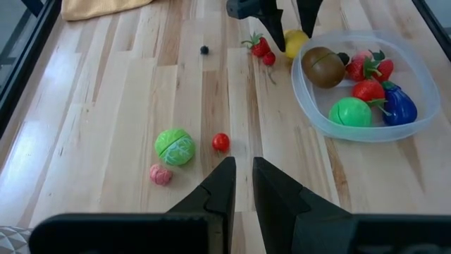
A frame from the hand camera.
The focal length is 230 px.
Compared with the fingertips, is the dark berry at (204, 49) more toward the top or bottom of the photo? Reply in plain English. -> The dark berry at (204, 49) is nearer the top of the photo than the fingertips.
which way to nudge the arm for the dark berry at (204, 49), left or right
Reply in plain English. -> Should be left.
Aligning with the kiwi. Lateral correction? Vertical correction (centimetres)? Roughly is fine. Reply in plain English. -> Translate 12 cm to the right and 3 cm up.
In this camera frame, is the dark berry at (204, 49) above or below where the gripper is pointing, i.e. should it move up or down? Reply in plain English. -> Head up to aim at the dark berry at (204, 49).
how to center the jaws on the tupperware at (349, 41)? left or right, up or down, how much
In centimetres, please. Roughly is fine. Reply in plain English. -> Slide 20 cm to the right and 6 cm up.
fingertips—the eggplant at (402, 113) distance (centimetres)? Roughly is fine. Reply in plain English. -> My estimate: 28 cm.
